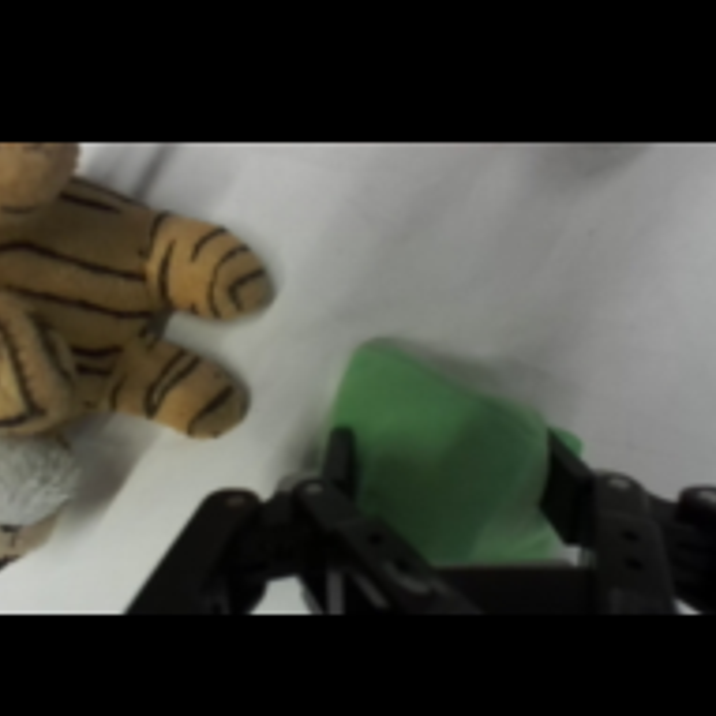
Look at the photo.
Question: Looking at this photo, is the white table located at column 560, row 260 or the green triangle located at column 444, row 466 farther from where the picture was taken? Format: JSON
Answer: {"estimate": "white table"}

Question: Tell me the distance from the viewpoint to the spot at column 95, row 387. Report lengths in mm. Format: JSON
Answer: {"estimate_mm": 144}

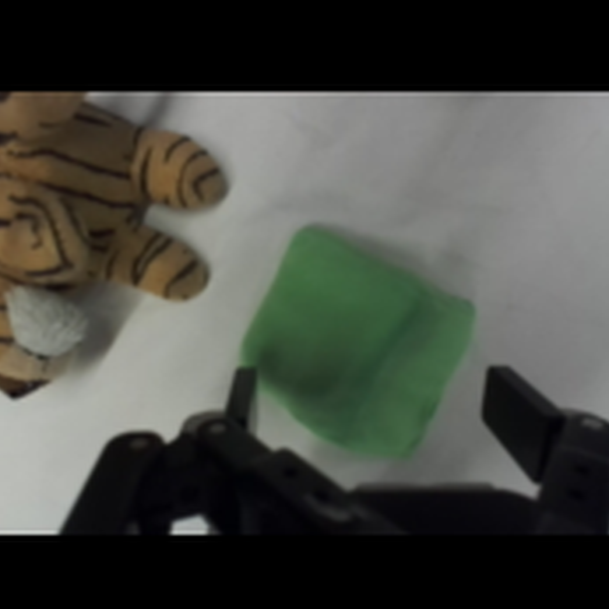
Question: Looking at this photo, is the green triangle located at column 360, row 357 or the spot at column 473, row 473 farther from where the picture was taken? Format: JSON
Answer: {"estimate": "spot at column 473, row 473"}

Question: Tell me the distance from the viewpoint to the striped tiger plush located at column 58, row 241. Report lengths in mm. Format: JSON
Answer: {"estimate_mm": 131}

